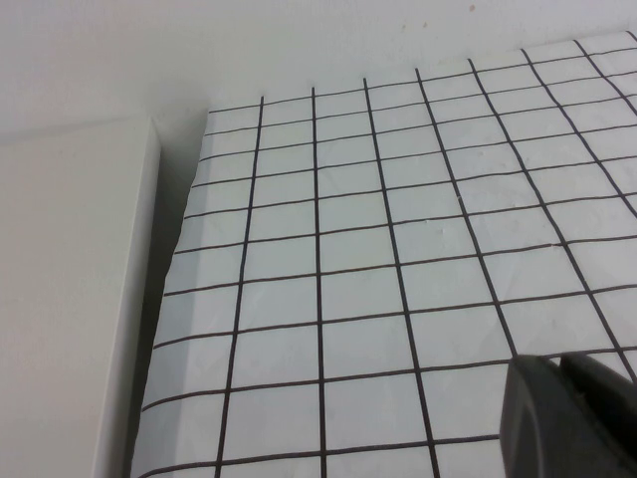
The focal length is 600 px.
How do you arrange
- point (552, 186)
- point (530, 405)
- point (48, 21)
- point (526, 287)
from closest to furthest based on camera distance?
1. point (530, 405)
2. point (526, 287)
3. point (552, 186)
4. point (48, 21)

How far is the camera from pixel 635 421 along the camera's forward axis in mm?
85

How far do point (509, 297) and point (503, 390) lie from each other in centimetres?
6.6

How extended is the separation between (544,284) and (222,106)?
14.68 inches

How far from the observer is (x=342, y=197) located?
452 mm

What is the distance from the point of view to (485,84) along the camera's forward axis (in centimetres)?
54.6

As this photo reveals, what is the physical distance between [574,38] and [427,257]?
0.331 m

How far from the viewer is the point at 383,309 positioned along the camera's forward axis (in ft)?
1.175

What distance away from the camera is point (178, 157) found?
2.096 feet

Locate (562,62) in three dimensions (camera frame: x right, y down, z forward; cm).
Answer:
(22.5, -16.8, 55.0)

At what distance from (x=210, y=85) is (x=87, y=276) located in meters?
0.246

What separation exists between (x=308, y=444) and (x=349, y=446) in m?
0.021

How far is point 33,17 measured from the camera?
53.7 cm

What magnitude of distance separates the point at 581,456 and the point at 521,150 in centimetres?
41.3

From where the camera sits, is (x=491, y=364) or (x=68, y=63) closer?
(x=491, y=364)

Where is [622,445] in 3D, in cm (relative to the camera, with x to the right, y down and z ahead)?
(4.2, 2.7, 8.2)

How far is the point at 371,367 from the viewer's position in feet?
1.070

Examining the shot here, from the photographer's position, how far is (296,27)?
0.555 meters

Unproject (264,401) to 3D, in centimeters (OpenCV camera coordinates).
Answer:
(-2.7, 8.3, 32.1)

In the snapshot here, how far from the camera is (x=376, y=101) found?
1.825ft

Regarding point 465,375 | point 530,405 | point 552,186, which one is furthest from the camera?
point 552,186

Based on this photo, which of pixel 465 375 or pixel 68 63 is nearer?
pixel 465 375

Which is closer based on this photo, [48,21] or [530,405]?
[530,405]
